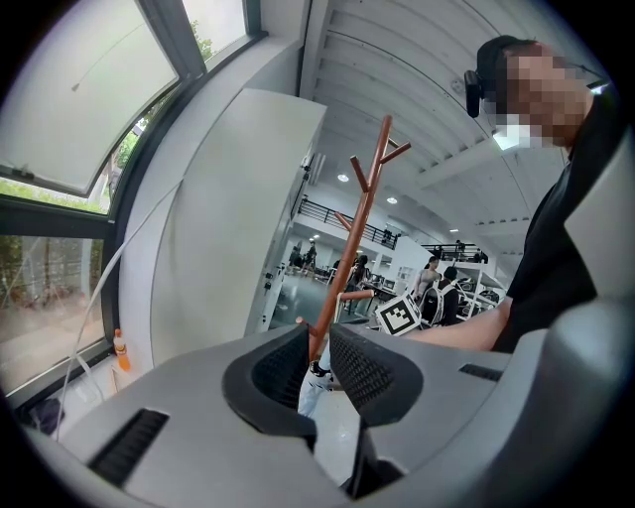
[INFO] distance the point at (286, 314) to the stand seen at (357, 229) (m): 2.30
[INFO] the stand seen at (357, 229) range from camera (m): 0.37
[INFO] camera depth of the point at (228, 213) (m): 0.46
